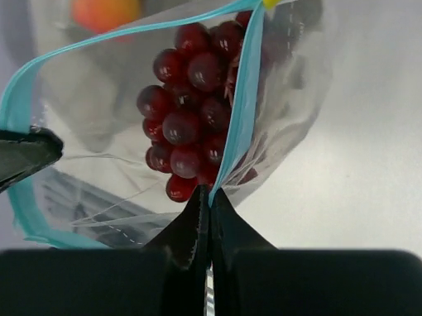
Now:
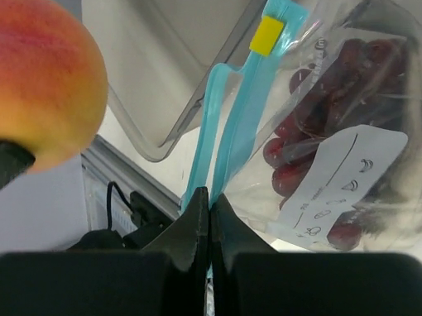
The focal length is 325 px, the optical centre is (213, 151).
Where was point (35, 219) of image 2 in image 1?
hidden
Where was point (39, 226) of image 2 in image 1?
hidden
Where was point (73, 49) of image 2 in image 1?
moved
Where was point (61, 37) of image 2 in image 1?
moved
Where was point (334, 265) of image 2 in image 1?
on the gripper
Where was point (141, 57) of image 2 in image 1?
[89, 85]
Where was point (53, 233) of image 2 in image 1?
hidden
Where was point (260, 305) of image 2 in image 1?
on the gripper
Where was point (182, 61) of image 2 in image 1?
[122, 81]
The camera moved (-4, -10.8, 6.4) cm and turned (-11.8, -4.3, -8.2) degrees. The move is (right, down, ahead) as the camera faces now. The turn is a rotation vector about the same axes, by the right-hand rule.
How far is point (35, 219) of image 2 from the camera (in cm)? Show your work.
Match in image 1: hidden, so can't triangulate
Estimated depth ≈ 69.5 cm
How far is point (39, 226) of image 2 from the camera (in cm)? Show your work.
Match in image 1: hidden, so can't triangulate
Estimated depth ≈ 70.8 cm
